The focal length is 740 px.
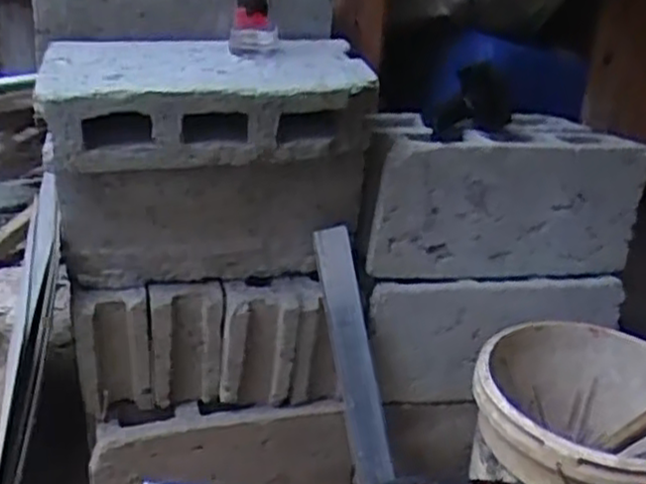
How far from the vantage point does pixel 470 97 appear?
1105 mm

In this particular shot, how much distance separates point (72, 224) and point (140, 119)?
188 millimetres

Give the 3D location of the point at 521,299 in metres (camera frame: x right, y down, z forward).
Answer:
(0.294, 0.085, 1.108)

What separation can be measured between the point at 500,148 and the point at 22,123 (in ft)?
4.677

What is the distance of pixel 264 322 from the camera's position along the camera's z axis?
41.33 inches

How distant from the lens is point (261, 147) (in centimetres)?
90.9

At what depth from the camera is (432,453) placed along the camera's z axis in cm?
118.8

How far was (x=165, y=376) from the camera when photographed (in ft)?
3.439

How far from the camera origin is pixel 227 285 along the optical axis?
104.4 cm

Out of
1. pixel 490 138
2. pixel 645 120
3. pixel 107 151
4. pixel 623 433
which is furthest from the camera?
pixel 645 120

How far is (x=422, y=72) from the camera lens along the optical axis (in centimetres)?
127.0

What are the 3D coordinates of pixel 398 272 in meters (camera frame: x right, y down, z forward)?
(0.107, 0.043, 1.053)

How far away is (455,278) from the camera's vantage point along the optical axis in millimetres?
1073

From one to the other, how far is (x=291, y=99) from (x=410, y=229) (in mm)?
271

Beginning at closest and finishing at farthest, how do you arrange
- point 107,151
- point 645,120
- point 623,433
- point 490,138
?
point 107,151
point 623,433
point 490,138
point 645,120

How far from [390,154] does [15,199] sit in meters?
1.477

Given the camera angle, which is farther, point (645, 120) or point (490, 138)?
point (645, 120)

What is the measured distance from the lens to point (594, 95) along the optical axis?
1.255 m

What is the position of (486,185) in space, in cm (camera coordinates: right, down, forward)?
(22.8, -7.8, 104.1)

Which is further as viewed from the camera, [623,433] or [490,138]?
[490,138]

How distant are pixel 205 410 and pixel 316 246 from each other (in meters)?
0.308

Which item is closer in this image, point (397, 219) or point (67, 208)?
point (67, 208)

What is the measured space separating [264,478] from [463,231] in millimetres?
486
